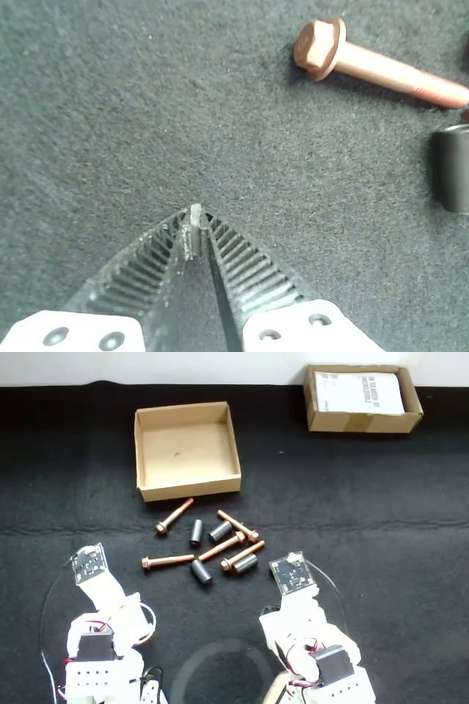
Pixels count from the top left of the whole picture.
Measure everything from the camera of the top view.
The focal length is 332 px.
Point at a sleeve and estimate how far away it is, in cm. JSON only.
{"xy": [454, 168], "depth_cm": 15.8}
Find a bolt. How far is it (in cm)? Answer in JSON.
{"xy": [381, 62], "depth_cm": 14.1}
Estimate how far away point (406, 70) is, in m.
0.146
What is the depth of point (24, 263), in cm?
13.6
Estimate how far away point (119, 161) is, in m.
0.138
